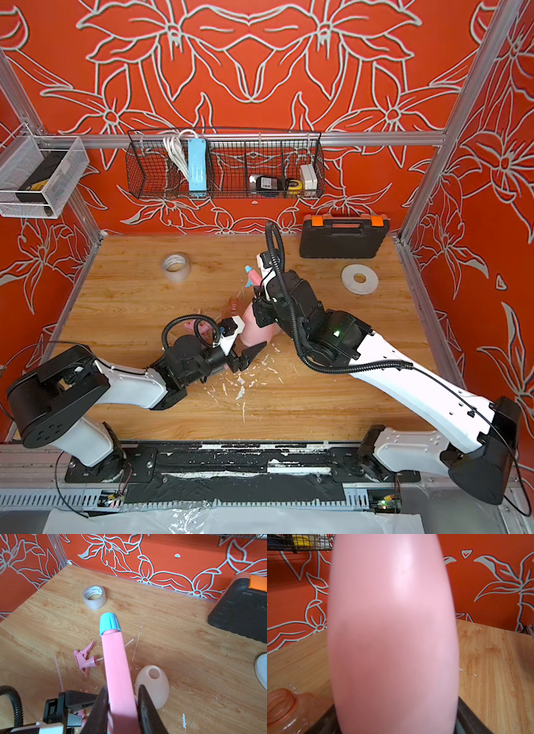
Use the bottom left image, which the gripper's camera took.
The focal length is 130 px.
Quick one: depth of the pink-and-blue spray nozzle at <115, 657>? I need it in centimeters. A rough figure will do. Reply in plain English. Measured from the camera, the pink-and-blue spray nozzle at <115, 657> is 9 cm away.
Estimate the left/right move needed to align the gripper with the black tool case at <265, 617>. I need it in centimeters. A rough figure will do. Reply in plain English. The left/right gap between the gripper fingers and the black tool case at <265, 617> measures 36 cm right.
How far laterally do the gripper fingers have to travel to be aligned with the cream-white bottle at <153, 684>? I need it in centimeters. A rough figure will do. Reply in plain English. The sideways correction needed to align the end effector with the cream-white bottle at <153, 684> is 5 cm right.
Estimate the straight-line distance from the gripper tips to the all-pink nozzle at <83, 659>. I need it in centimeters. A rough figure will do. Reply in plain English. The Euclidean distance from the gripper fingertips to the all-pink nozzle at <83, 659> is 35 cm.
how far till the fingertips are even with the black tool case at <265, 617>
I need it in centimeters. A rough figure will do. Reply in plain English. Along the tool axis, the black tool case at <265, 617> sits beyond the tool tip by 24 cm.
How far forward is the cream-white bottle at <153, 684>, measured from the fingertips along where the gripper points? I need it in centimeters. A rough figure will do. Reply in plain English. Looking down the gripper's axis, the fingertips are behind the cream-white bottle at <153, 684> by 11 cm.
